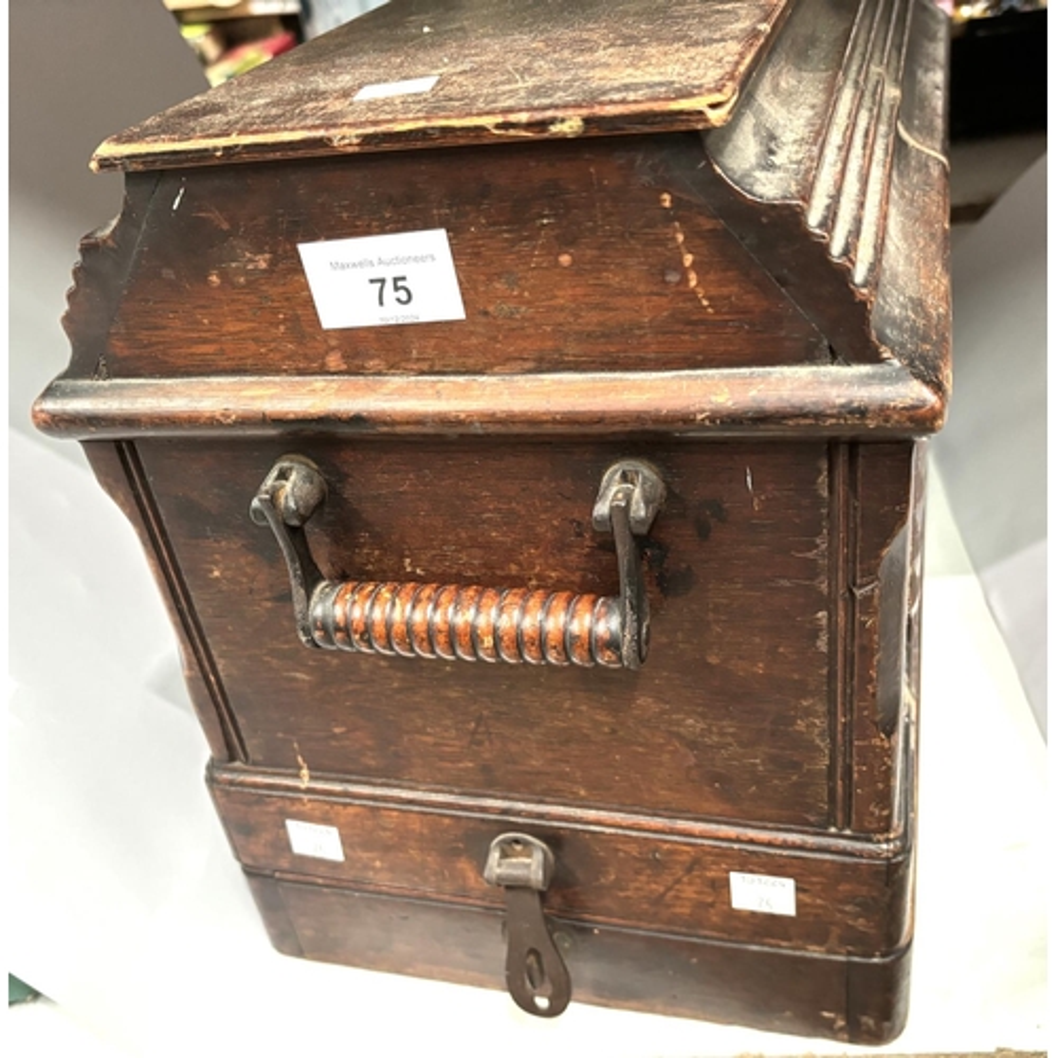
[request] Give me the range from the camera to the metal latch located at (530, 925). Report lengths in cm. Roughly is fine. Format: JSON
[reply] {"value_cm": 54}
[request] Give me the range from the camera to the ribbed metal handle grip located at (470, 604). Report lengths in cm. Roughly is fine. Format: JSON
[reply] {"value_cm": 47}
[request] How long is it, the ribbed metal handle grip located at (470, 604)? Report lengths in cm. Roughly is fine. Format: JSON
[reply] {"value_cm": 10}
